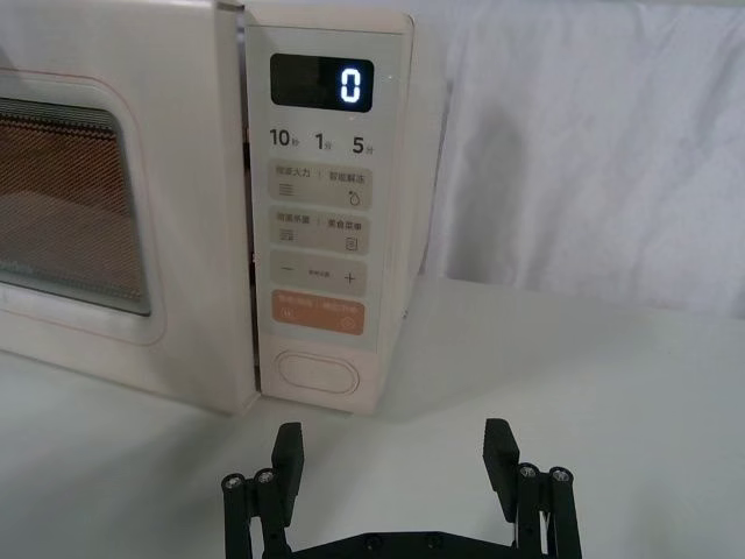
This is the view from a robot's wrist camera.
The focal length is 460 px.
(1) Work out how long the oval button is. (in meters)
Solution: around 0.058 m
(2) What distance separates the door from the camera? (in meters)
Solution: around 0.260 m
